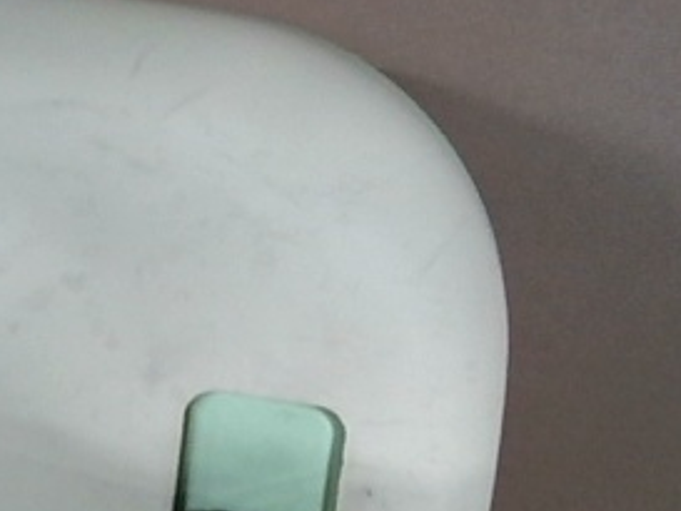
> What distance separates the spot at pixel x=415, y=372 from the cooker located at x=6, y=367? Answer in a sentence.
Between the spot at pixel x=415, y=372 and the cooker located at x=6, y=367, the distance is 0.066m.
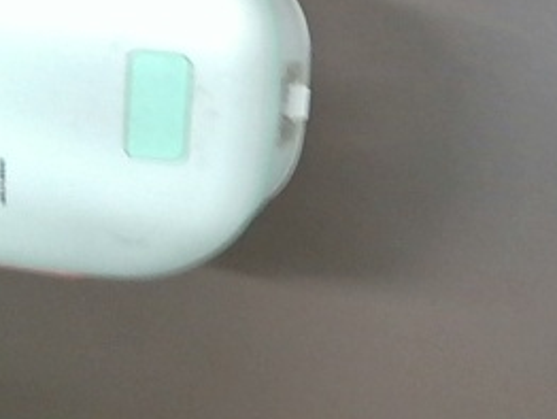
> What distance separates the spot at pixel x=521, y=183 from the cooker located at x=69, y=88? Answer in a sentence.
Between the spot at pixel x=521, y=183 and the cooker located at x=69, y=88, the distance is 0.281m.
